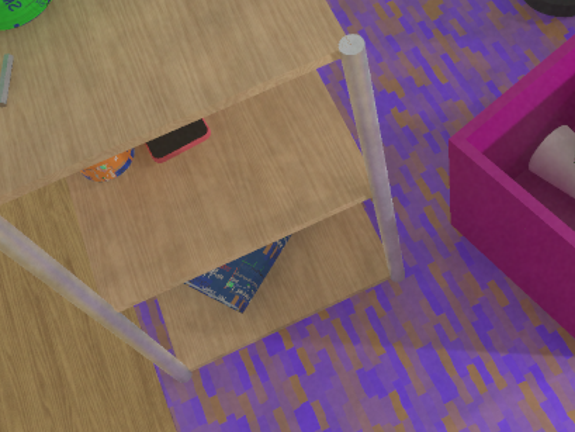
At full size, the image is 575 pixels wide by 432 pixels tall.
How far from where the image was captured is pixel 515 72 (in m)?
1.099

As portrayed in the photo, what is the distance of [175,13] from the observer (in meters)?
0.624

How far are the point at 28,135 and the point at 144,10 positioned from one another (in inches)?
5.54

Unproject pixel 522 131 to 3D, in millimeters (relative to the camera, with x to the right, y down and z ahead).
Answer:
(299, -107, 911)

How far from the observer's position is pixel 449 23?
116.6 cm

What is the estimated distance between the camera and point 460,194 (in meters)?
0.902

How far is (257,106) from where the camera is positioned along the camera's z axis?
859 mm

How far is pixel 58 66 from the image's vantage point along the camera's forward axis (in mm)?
621

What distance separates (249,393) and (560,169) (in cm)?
50.0

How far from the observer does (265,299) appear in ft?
3.301

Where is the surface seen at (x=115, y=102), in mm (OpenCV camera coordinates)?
(-133, -89, 593)

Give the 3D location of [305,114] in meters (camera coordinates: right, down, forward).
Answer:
(0.021, -0.115, 0.840)

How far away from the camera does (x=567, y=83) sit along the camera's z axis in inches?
35.44

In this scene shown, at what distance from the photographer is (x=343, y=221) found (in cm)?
103.4
